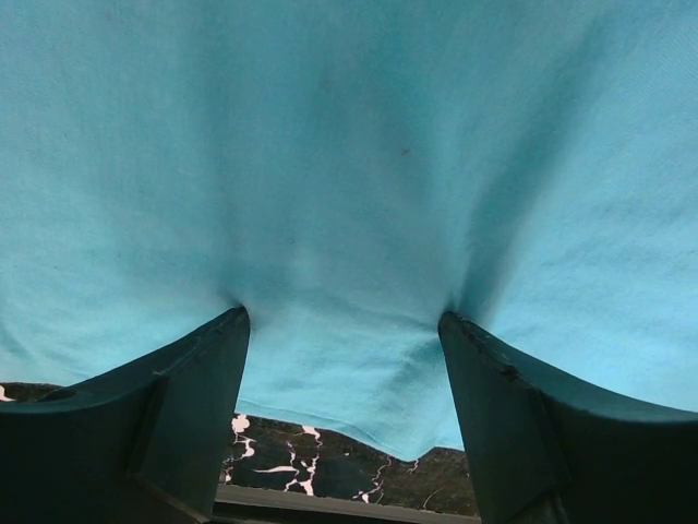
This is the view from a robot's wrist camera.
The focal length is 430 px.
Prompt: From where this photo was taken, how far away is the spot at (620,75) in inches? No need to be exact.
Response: approx. 4 inches

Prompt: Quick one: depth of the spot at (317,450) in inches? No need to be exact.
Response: approx. 8 inches

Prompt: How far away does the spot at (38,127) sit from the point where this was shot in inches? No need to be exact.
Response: approx. 4 inches

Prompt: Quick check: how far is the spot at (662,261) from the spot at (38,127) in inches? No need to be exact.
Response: approx. 7 inches

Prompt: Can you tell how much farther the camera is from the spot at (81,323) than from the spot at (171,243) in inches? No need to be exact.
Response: approx. 1 inch

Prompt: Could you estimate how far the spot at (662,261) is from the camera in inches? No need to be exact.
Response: approx. 5 inches

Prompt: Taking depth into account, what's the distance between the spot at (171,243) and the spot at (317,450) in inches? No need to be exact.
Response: approx. 5 inches

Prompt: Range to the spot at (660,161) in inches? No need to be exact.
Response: approx. 4 inches

